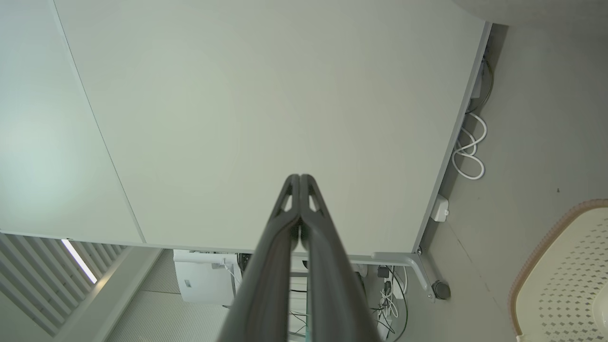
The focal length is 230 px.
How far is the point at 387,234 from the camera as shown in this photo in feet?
3.072

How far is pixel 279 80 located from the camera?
2.167 ft

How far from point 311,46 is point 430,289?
3.040ft

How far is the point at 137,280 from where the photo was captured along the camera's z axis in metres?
2.745

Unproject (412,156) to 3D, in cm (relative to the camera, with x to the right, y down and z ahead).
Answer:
(36.4, -3.9, 76.1)

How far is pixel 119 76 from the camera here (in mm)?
659

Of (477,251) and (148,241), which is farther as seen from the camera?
(148,241)

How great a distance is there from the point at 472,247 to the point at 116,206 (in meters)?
1.303

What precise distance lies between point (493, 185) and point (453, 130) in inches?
7.72

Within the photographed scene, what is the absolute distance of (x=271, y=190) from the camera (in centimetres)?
84.7

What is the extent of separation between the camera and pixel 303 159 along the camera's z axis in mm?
783

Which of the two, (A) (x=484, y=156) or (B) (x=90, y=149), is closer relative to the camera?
(A) (x=484, y=156)

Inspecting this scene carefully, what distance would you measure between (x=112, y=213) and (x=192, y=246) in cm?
34.6

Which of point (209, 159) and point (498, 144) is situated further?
point (209, 159)

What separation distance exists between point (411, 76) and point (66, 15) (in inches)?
37.55

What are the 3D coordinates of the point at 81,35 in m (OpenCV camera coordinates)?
(-0.608, -0.368, 0.605)

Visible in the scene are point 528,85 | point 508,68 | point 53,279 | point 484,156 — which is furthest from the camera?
point 53,279

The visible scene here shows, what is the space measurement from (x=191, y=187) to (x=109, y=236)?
516 millimetres

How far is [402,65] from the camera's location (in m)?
0.627

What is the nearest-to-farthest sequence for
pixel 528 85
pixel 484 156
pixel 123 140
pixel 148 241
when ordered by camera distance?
pixel 528 85 → pixel 484 156 → pixel 123 140 → pixel 148 241

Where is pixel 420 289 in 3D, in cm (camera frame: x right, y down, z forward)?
(55.0, 56.4, 106.0)

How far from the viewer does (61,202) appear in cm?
91.0

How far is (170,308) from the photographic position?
2.420 metres
